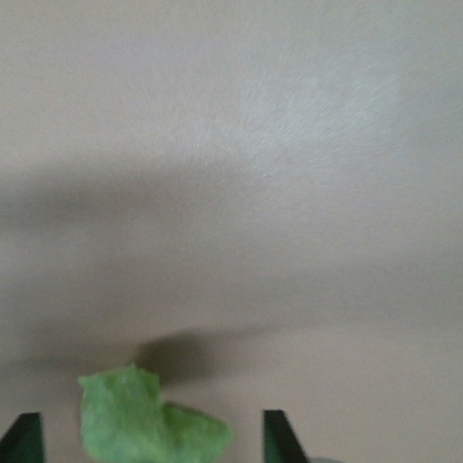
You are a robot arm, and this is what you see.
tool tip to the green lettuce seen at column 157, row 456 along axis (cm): 5.8
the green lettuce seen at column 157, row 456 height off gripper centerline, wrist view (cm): 4.8 down
